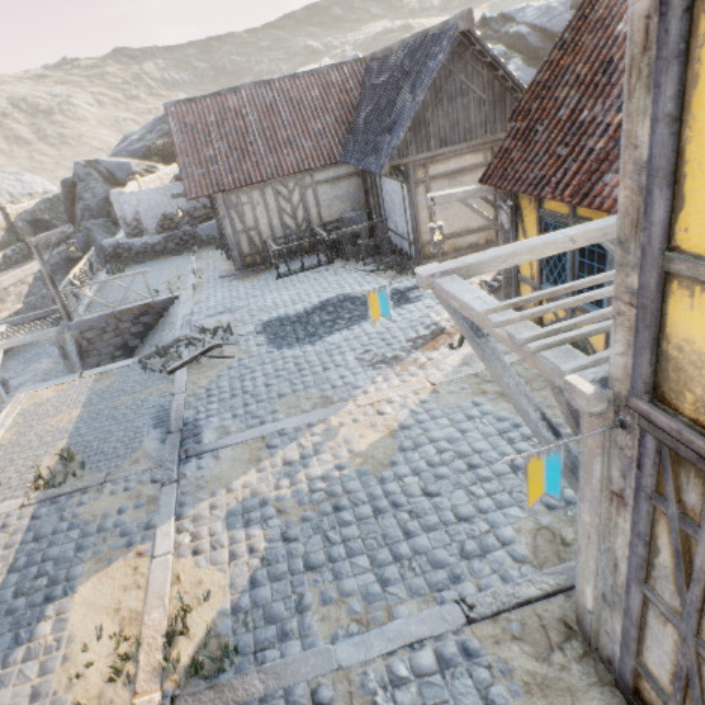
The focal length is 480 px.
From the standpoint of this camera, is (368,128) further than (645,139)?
Yes

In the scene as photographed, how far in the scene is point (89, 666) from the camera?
532cm

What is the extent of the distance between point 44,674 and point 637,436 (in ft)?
21.2

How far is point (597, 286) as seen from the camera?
7.98m

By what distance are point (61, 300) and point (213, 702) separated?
14.3m

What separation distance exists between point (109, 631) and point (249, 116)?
52.5ft

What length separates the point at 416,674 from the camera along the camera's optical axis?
4.93 metres

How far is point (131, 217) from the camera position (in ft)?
69.8

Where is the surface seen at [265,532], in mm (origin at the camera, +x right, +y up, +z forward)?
(-1215, -2432, 6652)

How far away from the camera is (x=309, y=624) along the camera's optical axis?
18.0 ft

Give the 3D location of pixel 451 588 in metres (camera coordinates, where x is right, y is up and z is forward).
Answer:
(1.05, -2.57, 5.64)

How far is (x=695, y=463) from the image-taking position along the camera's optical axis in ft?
9.62

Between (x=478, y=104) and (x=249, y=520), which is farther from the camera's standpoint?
(x=478, y=104)

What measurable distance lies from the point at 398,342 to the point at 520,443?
12.6 feet

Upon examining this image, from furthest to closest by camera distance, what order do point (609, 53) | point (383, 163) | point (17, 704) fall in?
1. point (383, 163)
2. point (609, 53)
3. point (17, 704)

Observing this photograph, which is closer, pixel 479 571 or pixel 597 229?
pixel 479 571

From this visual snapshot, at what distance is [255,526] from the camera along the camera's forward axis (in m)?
6.77

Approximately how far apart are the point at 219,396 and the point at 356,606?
18.0ft

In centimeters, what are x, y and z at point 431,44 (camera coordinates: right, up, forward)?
(203, 811, 1242)

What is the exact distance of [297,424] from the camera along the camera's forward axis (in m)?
8.64

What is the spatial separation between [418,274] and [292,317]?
721cm

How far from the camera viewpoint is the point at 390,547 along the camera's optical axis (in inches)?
244

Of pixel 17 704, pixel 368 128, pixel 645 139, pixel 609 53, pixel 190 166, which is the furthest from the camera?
pixel 190 166
